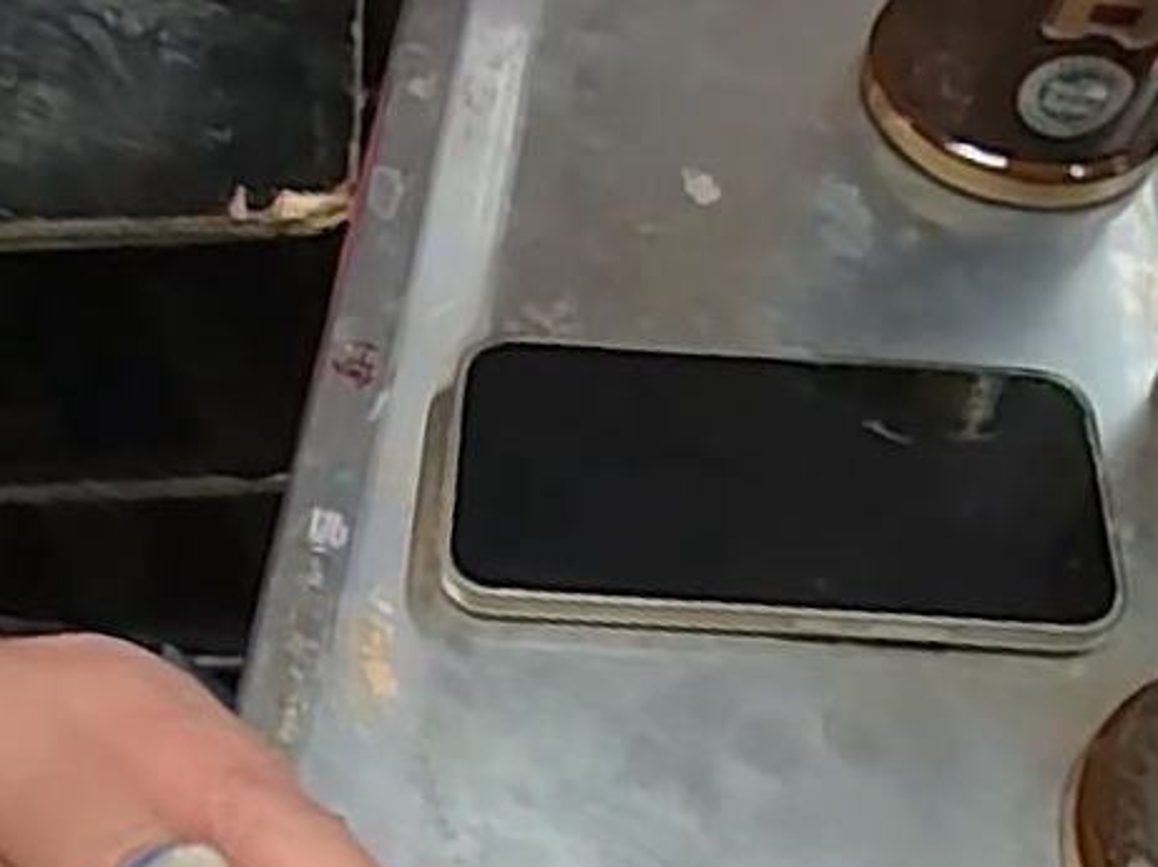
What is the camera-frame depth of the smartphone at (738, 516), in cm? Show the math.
Edge pixels: (446, 476), (1108, 520)
Actual span parallel to the image plane ≈ 16.1 cm
Span in the image = √((1108 − 446)² + (520 − 476)²) = 663 px
Focal length ≈ 1560 px
Distance = focal length × actual span ÷ span in the image = 1560 × 16.1 ÷ 663 = 37.9 cm
